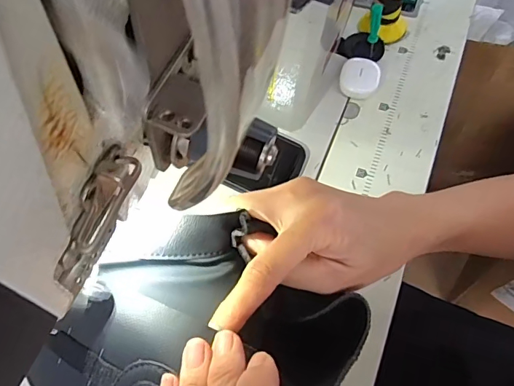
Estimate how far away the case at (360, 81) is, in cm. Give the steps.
Opposite edges: (359, 57), (359, 100)
Actual span ≈ 5.2 cm
Span in the image = 100 − 57 = 43 px
Focal length ≈ 440 px
Depth = focal length × actual span / span in the image = 440 × 5.2 / 43 = 53.2 cm
